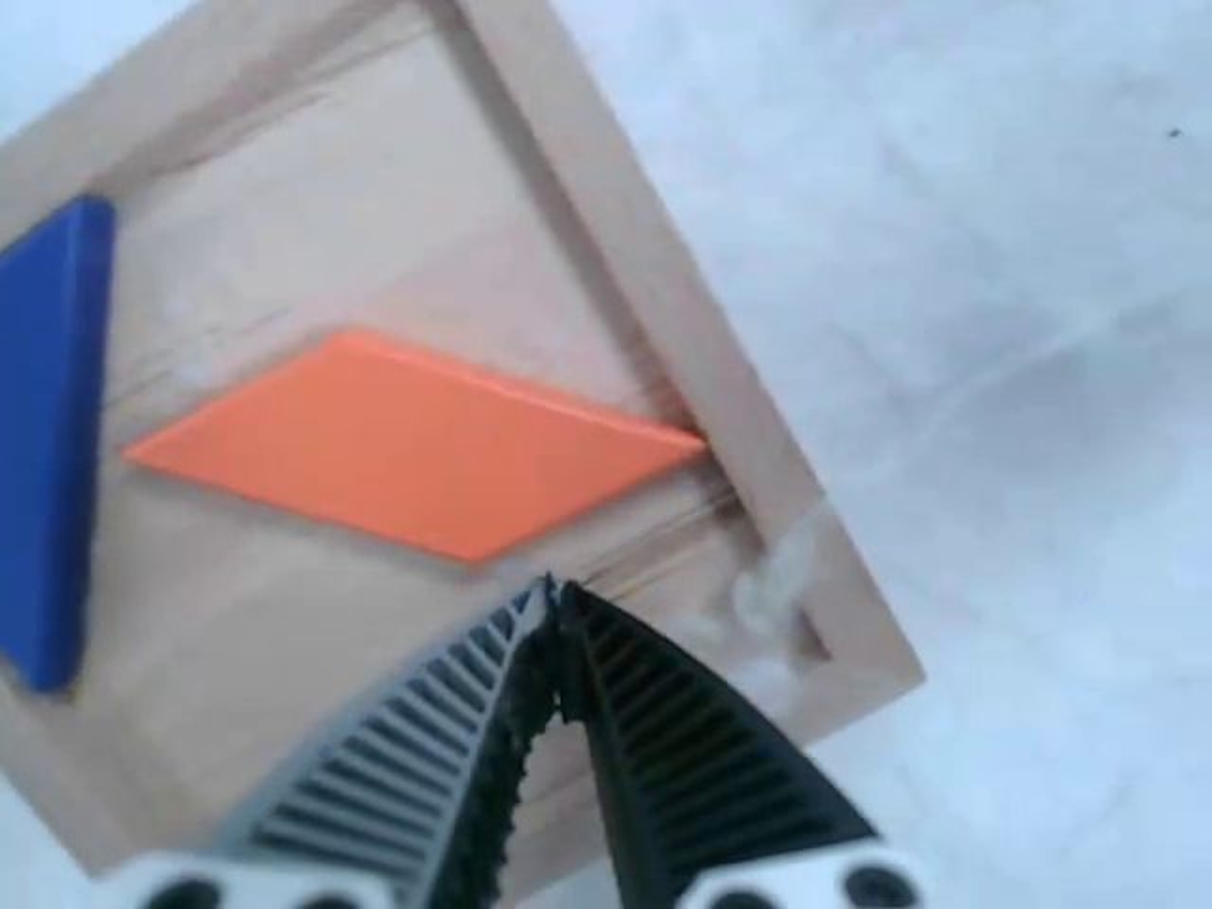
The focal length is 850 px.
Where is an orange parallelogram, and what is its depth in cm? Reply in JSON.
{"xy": [392, 440], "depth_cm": 13.2}
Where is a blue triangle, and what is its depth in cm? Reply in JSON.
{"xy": [57, 269], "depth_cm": 12.4}
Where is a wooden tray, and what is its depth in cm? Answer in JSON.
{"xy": [409, 169], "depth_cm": 12.6}
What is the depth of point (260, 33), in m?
0.120
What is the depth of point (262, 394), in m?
0.130
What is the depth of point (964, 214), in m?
0.126
